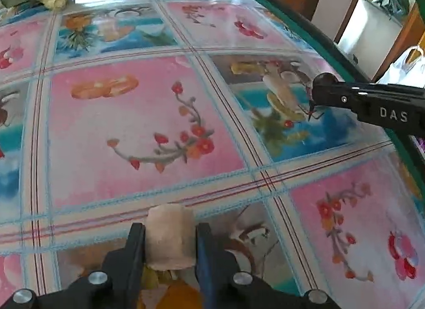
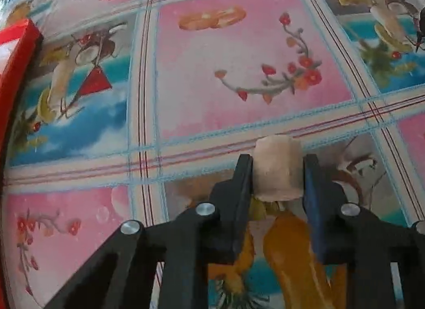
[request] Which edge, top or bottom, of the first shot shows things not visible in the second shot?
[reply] Top
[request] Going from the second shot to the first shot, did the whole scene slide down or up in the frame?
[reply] Down
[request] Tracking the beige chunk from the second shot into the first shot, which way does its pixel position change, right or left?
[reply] Left
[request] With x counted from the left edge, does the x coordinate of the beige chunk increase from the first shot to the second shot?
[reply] Yes
